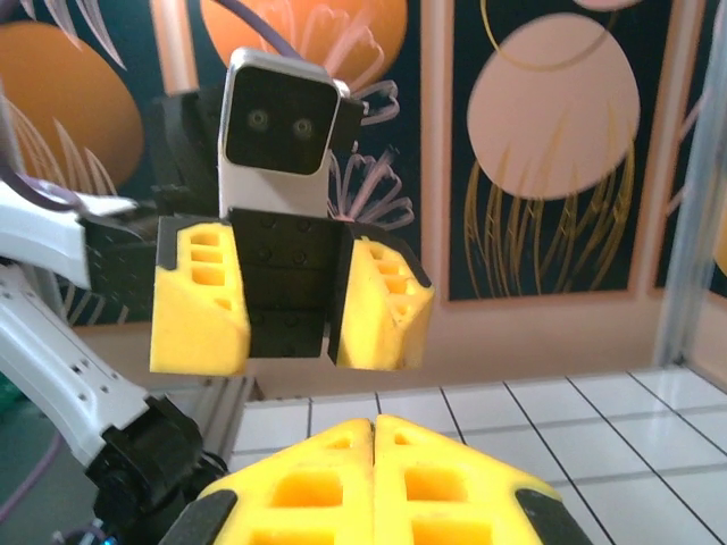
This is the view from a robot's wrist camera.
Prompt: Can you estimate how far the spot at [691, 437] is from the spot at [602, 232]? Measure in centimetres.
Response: ~31.7 cm

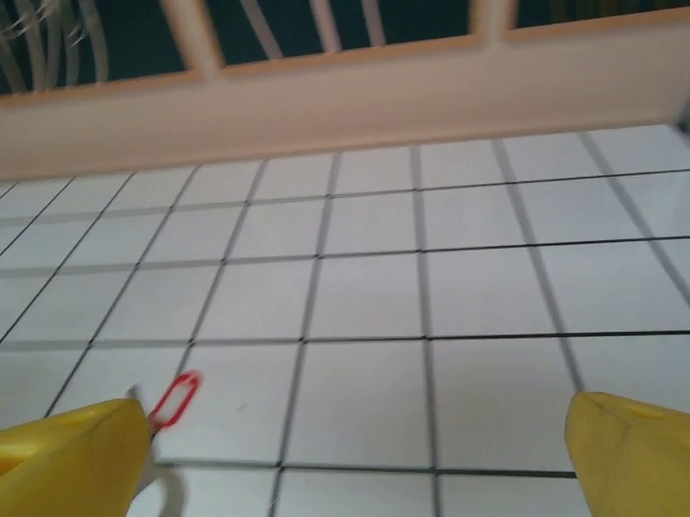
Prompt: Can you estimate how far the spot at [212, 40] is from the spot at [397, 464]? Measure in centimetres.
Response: ~51.3 cm

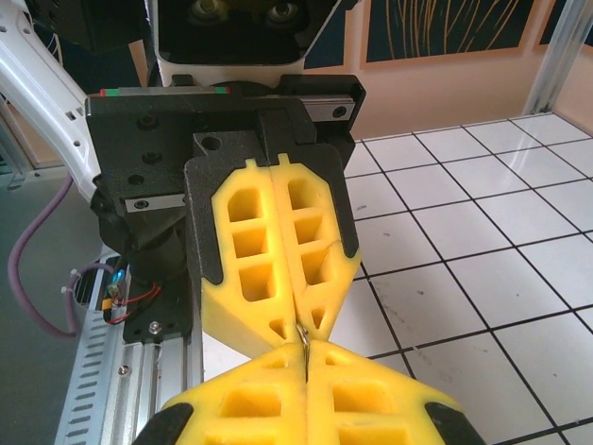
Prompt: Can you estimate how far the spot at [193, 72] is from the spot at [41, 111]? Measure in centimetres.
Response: ~29.4 cm

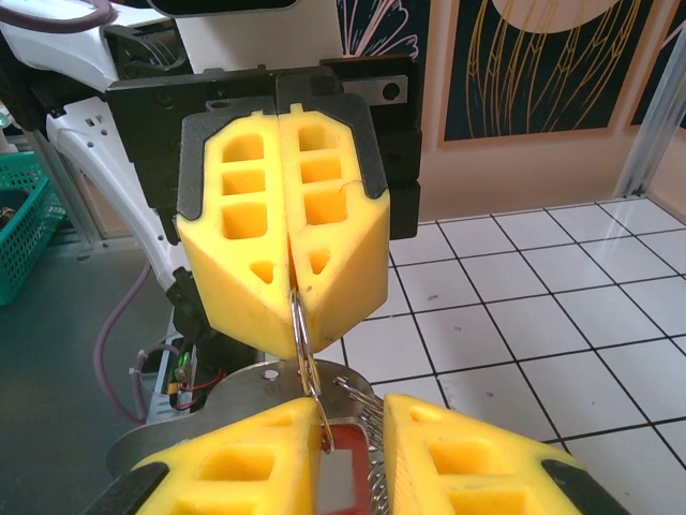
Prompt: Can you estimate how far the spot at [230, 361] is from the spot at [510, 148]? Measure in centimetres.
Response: ~60.2 cm

